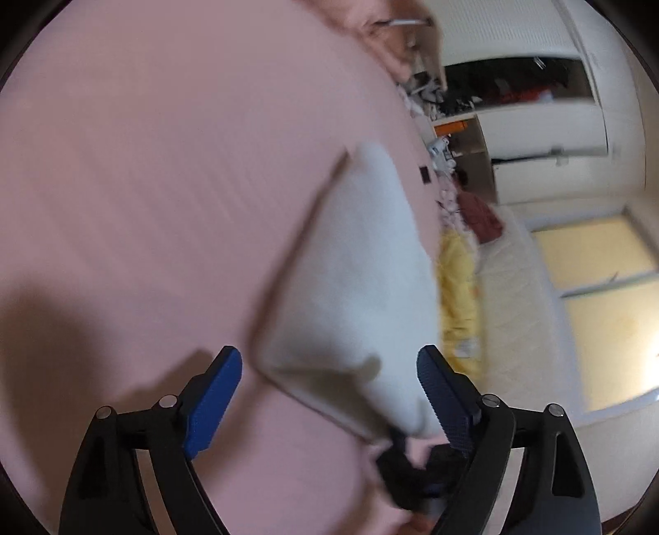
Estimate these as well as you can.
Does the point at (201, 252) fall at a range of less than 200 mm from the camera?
Yes
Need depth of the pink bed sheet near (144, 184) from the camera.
104 mm
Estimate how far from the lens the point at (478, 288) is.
1075 mm
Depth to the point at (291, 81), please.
232 mm
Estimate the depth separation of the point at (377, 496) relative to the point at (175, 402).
200 mm
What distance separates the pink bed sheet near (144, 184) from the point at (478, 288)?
1274 mm
